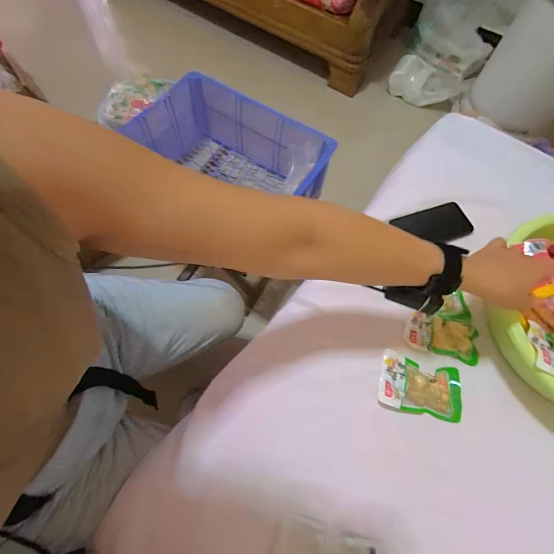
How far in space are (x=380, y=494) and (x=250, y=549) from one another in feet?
0.59

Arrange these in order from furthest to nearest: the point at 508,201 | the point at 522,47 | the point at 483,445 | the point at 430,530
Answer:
the point at 522,47 → the point at 508,201 → the point at 483,445 → the point at 430,530

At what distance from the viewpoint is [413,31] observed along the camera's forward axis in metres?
1.69

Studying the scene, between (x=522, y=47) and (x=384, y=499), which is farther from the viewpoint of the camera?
(x=522, y=47)

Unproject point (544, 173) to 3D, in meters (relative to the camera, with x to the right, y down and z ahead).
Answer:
(0.616, -0.238, 0.725)

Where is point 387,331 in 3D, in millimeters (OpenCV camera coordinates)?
(180, 90, 515)

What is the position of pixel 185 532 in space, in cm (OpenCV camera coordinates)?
(-11.9, 33.0, 40.7)

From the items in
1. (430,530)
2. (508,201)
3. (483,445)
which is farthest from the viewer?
(508,201)

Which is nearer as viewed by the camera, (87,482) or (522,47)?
(87,482)

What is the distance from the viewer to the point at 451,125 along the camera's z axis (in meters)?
0.76

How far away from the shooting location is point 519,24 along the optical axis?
1.25 meters

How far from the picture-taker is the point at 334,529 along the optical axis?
40.1 cm

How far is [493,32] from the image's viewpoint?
1539 millimetres

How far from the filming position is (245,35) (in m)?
1.61

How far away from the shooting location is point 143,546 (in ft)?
1.33

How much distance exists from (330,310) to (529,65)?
5.099ft

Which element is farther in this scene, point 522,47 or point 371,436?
point 522,47

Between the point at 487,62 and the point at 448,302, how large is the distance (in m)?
1.45

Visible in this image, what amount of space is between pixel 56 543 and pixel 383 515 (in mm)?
416

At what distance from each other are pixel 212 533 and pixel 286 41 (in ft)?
5.94

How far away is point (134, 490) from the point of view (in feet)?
1.44

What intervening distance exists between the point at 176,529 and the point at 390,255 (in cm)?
43.8

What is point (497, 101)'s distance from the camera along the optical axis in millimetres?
1446
